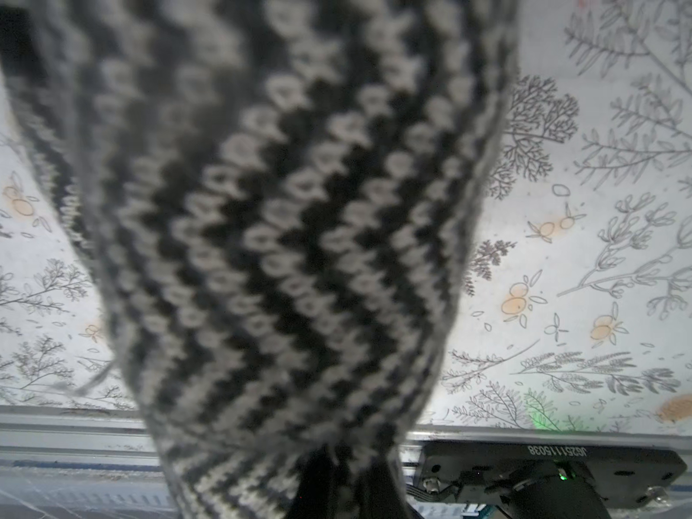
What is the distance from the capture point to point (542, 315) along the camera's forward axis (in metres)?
0.17

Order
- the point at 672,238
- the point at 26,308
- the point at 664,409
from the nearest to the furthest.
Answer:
1. the point at 672,238
2. the point at 26,308
3. the point at 664,409

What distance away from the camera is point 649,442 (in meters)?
0.22

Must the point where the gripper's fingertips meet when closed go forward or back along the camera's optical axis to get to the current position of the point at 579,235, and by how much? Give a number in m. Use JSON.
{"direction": "forward", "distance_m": 0.046}

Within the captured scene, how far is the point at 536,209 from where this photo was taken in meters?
0.14

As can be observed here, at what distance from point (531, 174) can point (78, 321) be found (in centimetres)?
25.3

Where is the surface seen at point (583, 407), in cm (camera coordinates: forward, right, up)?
(20.3, 16.7, -9.7)

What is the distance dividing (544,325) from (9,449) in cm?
41.1

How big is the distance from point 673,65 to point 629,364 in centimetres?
16.0

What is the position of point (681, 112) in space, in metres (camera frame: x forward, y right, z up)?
(0.115, 0.134, 0.055)

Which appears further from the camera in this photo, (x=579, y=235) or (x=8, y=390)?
(x=8, y=390)

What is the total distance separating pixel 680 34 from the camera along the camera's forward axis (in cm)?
10.4

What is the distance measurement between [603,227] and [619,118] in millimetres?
46

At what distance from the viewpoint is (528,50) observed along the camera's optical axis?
0.11 meters

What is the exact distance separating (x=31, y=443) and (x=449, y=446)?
0.33 metres

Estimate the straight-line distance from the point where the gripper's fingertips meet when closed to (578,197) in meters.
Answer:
0.14

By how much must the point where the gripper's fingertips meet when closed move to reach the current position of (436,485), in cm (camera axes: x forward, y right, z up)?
(13.6, 7.1, -11.7)

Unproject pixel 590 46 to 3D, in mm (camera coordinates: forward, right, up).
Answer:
(106, 89, 72)

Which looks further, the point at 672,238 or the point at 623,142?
the point at 672,238

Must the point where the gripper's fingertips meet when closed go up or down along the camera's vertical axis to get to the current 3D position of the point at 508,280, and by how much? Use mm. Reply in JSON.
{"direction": "up", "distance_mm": 40}

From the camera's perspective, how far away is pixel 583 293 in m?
0.16

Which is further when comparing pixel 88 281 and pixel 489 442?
pixel 489 442

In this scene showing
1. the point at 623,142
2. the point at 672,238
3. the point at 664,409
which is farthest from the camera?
the point at 664,409

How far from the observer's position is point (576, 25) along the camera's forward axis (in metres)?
0.10

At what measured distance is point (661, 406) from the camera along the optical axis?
20.2 cm

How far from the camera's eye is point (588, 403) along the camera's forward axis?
0.20 m

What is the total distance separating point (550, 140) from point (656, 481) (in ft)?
0.93
